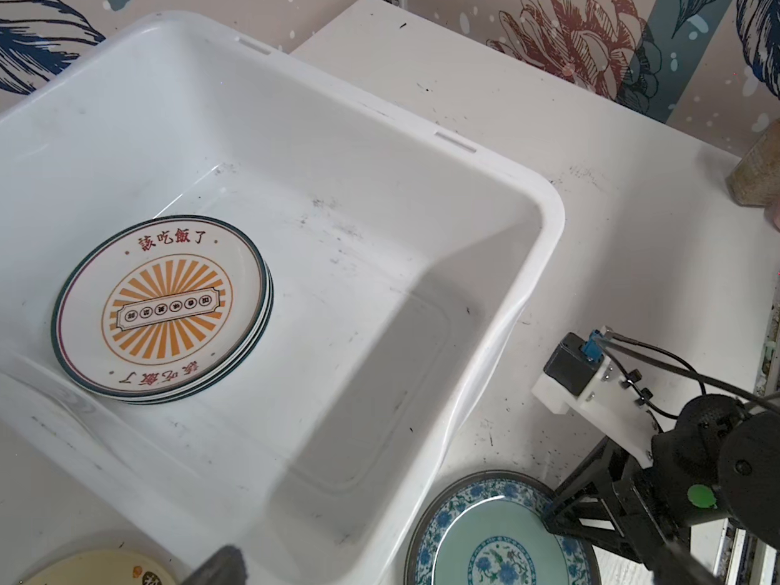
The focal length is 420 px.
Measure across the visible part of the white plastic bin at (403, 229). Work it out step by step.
Physical span: about 33.2 cm
Edges: (71, 474), (294, 59)
Span in the image = sqrt((294 - 71)^2 + (474 - 59)^2) = 471 px
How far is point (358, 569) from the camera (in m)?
0.207
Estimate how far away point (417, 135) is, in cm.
34.4
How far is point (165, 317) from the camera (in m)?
0.391
